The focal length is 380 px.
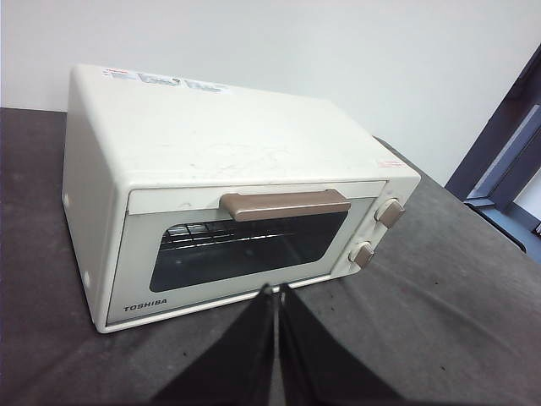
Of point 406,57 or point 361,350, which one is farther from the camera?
point 406,57

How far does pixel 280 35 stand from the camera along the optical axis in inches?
31.63

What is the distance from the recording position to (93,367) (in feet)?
1.20

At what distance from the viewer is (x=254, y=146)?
38.0 cm

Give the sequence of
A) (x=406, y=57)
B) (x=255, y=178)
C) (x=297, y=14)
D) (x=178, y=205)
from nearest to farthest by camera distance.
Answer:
(x=178, y=205), (x=255, y=178), (x=297, y=14), (x=406, y=57)

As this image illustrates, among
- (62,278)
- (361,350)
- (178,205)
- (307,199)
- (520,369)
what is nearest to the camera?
(178,205)

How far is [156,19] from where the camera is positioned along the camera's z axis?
0.66 meters

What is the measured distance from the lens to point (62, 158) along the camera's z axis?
1.951 ft

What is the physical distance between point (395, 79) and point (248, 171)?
91.8 centimetres

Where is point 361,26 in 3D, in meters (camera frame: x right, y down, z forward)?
(0.199, -0.417, 0.908)

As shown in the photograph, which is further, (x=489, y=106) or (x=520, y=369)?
(x=489, y=106)

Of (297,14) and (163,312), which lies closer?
(163,312)

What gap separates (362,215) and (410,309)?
21.8cm

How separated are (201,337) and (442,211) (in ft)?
2.35

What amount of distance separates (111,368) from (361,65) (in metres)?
0.90

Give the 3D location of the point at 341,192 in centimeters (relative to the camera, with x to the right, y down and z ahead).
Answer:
(7.0, -1.2, 41.3)

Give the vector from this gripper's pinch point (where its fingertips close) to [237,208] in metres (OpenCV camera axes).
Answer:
(-0.033, -0.026, 0.188)

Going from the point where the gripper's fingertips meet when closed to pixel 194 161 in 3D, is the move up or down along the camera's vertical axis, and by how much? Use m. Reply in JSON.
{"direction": "up", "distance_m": 0.065}

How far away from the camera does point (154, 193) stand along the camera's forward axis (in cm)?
28.7

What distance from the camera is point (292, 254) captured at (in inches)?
18.47

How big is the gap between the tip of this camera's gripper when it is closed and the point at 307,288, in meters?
0.44

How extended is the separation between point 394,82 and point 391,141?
0.801 ft

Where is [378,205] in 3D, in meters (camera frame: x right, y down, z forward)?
(0.125, 0.003, 0.475)

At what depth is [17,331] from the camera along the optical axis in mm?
366

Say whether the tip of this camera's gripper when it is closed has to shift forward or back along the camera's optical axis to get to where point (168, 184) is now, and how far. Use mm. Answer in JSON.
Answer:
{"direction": "forward", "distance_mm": 166}

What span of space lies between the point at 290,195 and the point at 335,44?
0.67 metres

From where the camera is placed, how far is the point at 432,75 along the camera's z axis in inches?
47.11
